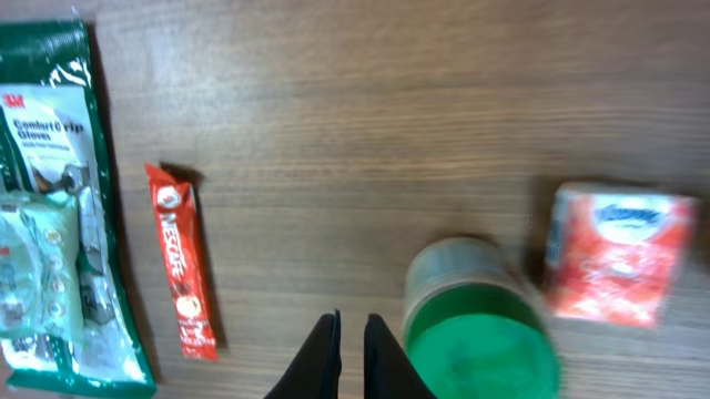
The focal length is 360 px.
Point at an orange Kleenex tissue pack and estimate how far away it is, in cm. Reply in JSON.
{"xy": [622, 226], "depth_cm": 17.8}
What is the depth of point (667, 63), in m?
0.178
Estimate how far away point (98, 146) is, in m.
0.240
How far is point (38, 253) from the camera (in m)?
0.248
